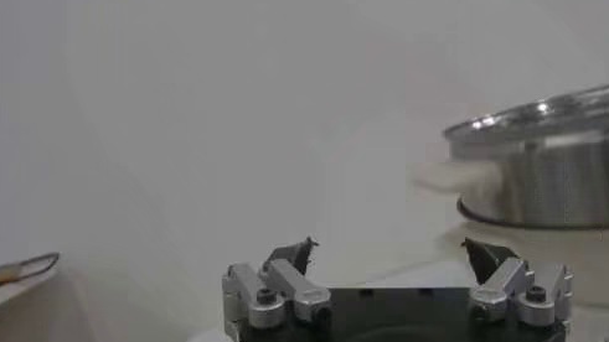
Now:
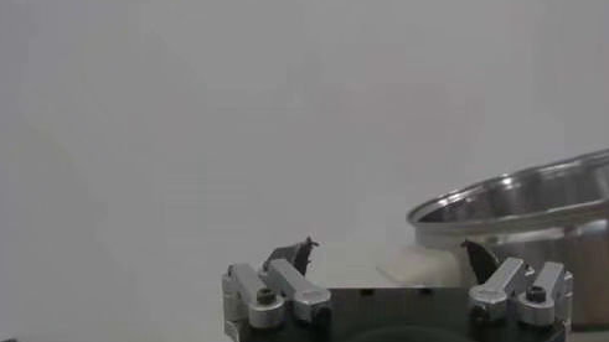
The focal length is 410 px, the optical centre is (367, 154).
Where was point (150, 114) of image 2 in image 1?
[173, 38]
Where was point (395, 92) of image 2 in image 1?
[419, 21]
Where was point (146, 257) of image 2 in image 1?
[173, 180]
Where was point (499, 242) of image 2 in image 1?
[537, 148]
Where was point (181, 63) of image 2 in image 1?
out of view
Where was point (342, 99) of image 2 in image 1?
[366, 27]
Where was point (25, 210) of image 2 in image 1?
[55, 131]
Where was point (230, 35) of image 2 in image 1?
out of view
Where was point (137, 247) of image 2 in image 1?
[164, 171]
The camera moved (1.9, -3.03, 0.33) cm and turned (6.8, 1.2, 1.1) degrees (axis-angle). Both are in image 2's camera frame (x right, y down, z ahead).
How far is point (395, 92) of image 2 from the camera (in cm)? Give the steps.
In image 1: (419, 21)
Lens distortion: small
Without the rotation = (419, 21) rotated by (-6.8, -1.2, -1.1) degrees = (407, 72)
Parallax in y = 72 - 92 = -20 px
Pixels from centre = 72 - 154 = -82 px
Depth = (focal length * move down - pixels from centre * move ahead) / parallax = (410 * (-3.03) - (-82) * 0.33) / (-20) = (-1242.3 - (-27.06)) / (-20) = -1215.24 / (-20) = 60.8 cm
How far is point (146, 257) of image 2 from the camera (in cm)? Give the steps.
In image 1: (173, 180)
Lens distortion: small
Without the rotation = (173, 180) rotated by (-6.8, -1.2, -1.1) degrees = (160, 234)
Parallax in y = 234 - 257 = -23 px
Pixels from centre = 234 - 154 = 80 px
Depth = (focal length * move down - pixels from centre * move ahead) / parallax = (410 * (-3.03) - 80 * 0.33) / (-23) = (-1242.3 - 26.4) / (-23) = -1268.7 / (-23) = 55.2 cm
